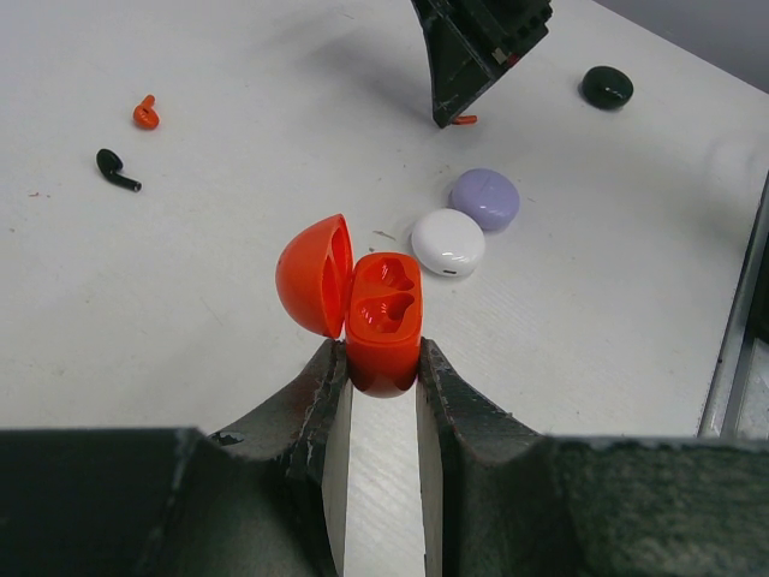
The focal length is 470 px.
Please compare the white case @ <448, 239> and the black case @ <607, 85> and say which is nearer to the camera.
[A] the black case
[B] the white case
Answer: B
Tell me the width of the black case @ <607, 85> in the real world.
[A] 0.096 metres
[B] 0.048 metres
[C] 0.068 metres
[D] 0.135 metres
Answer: B
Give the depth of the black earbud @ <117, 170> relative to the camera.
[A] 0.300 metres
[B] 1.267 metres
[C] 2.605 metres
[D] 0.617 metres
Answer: A
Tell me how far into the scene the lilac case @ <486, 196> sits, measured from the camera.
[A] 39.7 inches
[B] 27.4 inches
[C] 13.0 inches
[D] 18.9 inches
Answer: C
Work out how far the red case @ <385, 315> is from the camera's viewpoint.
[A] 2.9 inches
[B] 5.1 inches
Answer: B
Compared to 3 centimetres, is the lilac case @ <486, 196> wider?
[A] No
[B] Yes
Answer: B
